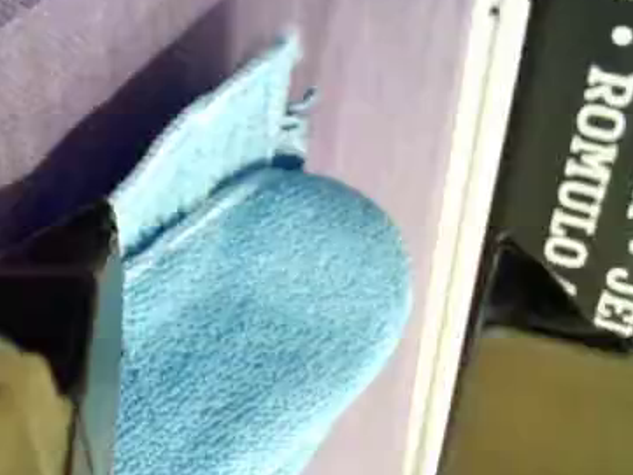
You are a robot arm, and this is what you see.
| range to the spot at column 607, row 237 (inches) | 24.3 |
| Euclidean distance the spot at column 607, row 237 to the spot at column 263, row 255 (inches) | 17.6 |
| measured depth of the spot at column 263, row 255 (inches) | 8.6 |
